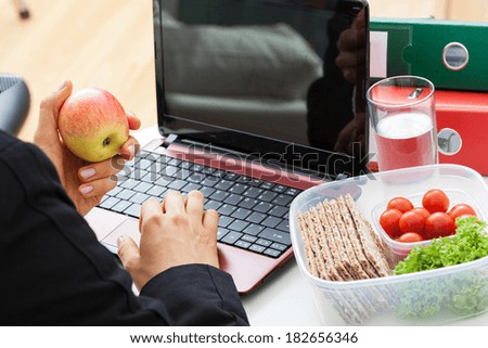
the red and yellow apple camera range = 1.41 m.
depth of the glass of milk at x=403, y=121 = 1.45 m.
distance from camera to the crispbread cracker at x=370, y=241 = 1.33 m.
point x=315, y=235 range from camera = 1.35 m.
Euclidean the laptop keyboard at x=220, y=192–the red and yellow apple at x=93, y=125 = 0.19 m.
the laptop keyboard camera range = 1.51 m.
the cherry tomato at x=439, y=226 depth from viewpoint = 1.35 m.
